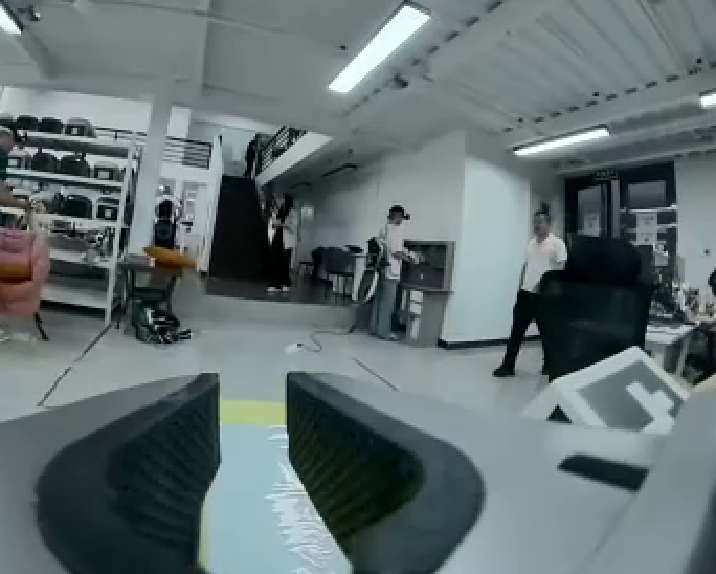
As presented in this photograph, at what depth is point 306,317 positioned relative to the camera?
414.2 cm

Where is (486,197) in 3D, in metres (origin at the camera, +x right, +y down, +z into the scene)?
(1.707, -1.087, 4.108)

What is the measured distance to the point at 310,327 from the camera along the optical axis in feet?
13.508

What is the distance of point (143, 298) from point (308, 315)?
2077mm

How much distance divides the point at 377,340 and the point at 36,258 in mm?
3736

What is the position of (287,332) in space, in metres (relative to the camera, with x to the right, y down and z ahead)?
(-0.804, 0.547, 3.731)

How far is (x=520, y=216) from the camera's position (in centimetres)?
451.2

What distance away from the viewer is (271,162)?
195.31 inches

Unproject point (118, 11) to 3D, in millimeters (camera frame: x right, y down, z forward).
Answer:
(-1803, -2225, 1440)

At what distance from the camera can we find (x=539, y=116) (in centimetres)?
346.6

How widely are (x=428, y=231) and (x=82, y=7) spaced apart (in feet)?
14.576

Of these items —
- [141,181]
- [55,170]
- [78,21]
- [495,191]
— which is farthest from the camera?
[495,191]

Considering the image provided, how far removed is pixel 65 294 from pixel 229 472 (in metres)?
3.429

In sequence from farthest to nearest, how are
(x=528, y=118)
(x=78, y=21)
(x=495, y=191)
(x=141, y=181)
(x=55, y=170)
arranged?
(x=495, y=191) → (x=528, y=118) → (x=141, y=181) → (x=55, y=170) → (x=78, y=21)

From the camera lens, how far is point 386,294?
13.501ft

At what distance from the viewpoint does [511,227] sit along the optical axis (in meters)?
4.432

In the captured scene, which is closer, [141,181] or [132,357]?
[132,357]

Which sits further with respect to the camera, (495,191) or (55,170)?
(495,191)

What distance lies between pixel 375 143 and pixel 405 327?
2.548 m

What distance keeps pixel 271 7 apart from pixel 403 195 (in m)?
3.304

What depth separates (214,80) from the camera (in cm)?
281.2

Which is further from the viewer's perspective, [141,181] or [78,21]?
[141,181]

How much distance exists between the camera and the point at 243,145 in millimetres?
4943
